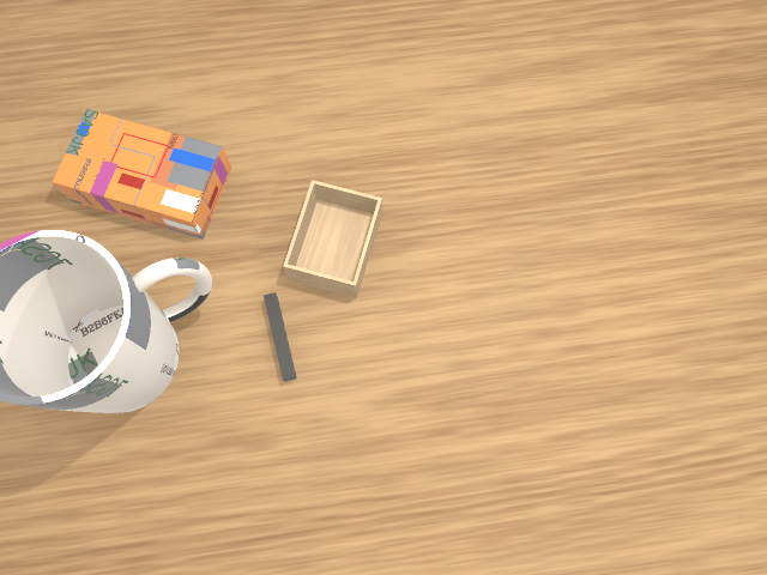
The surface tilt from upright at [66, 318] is 5°.
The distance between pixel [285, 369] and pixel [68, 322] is 14.8 centimetres.
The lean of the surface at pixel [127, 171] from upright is 90°.
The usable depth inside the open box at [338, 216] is 2.7 centimetres.
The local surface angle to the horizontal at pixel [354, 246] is 0°.
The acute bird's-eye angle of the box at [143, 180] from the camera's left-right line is 17°.
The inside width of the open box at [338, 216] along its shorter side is 4.6 centimetres.
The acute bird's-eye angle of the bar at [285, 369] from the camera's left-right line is 75°.
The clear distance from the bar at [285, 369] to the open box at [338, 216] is 1.5 centimetres.
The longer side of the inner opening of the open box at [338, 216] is 6.1 centimetres.
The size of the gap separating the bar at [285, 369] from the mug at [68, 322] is 4.0 centimetres.
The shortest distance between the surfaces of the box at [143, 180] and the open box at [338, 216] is 6.7 centimetres.
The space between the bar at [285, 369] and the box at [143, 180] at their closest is 6.4 centimetres.
